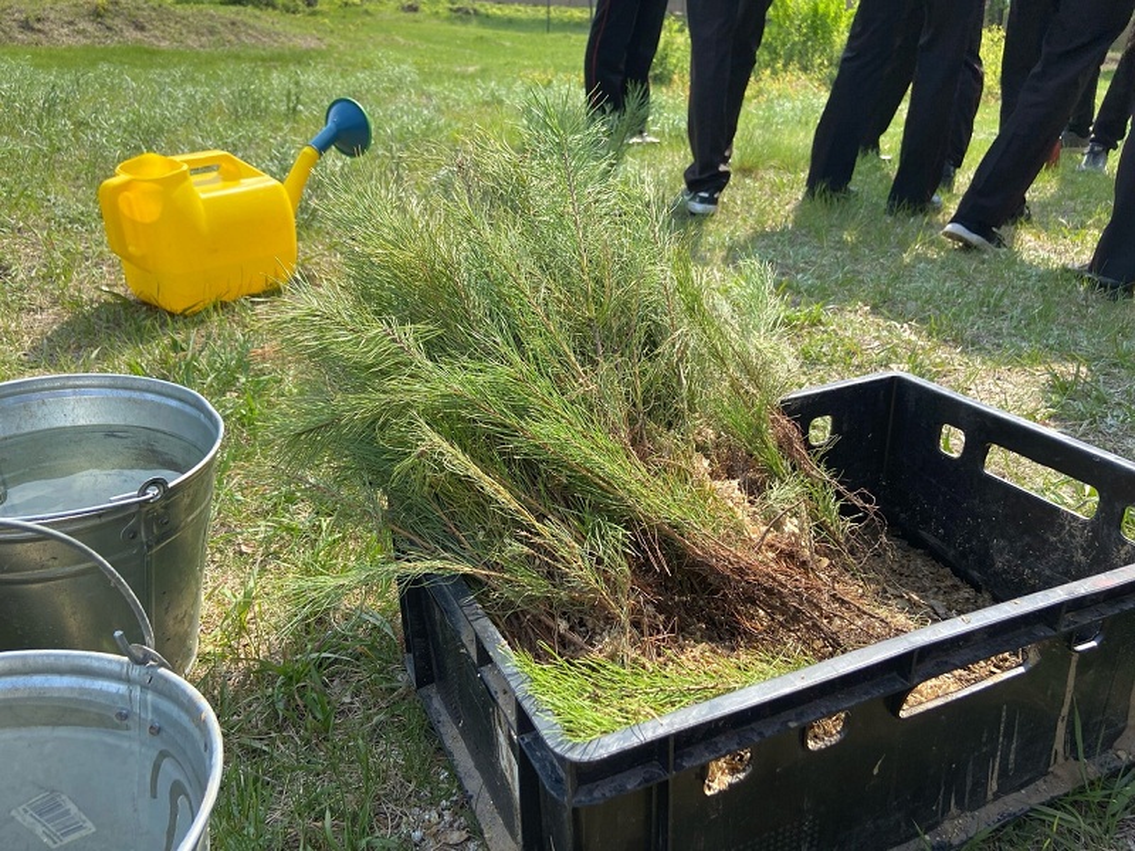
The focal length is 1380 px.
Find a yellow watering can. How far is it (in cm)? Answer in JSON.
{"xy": [214, 217], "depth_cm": 213.1}
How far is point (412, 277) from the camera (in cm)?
146.2
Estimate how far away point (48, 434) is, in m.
1.580
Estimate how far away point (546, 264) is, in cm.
149.2
